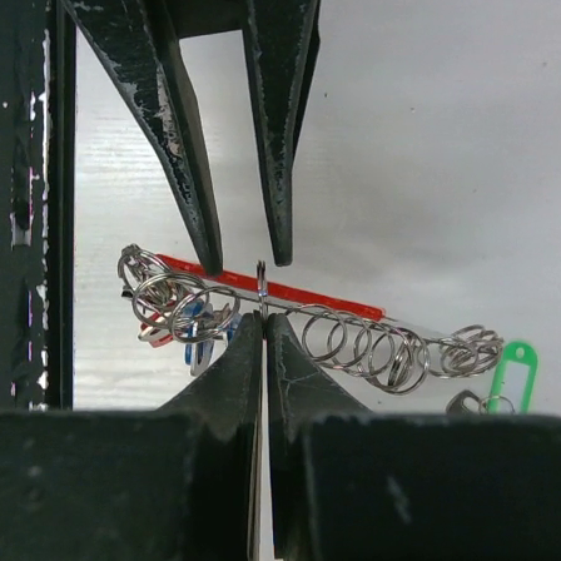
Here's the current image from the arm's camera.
1. To avoid crossing, the arm entering from the image's right edge should take which object, the red strip or the green-tagged key at column 516, row 371?
the green-tagged key
2. If something is placed just right of the red strip in the picture, is it on the side of the red strip that faces the green-tagged key at column 516, row 371?
yes
